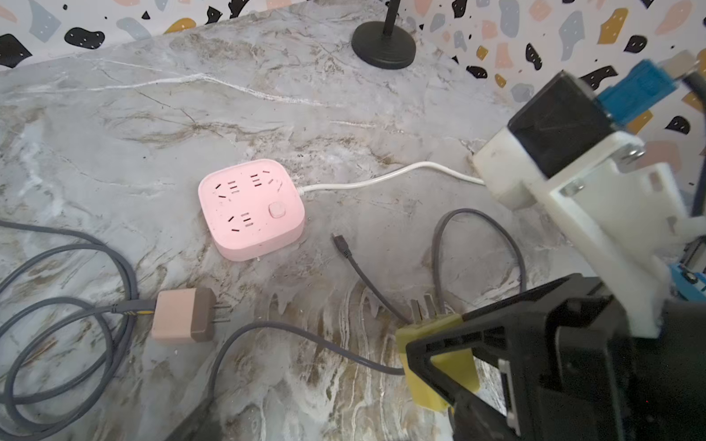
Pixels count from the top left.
Is the spot at (36, 33) nearer the camera than the spot at (164, 208), or is it the reverse? Answer in a sentence.
Answer: I'd say the spot at (164, 208).
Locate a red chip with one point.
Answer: The camera can't see the red chip from here.
What is the depth value of the table @ (96, 101)? Report lengths in mm. Answer in a sentence.
Answer: The table @ (96, 101) sits about 381 millimetres away.
How far is the pink power strip from me, looking through this camera? Report lengths in mm. Tell me briefly.
Answer: About 306 millimetres.
Please tell me the depth of the spot at (649, 435) as seen from the camera. Report lengths in mm. Tell me briefly.
Answer: 98 millimetres, roughly.
